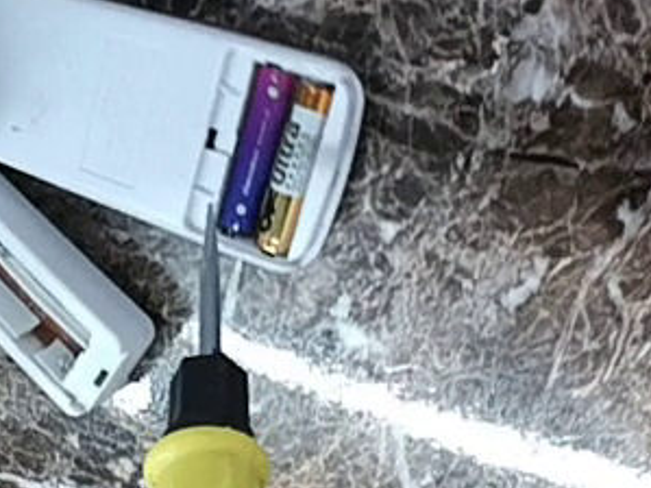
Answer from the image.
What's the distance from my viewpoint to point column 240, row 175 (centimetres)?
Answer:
Roughly 18.4 cm.
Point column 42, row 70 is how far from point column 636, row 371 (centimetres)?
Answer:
Roughly 17.8 cm.
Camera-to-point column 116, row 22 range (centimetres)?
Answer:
Roughly 18.4 cm.
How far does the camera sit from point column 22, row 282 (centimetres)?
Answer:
Roughly 21.4 cm.
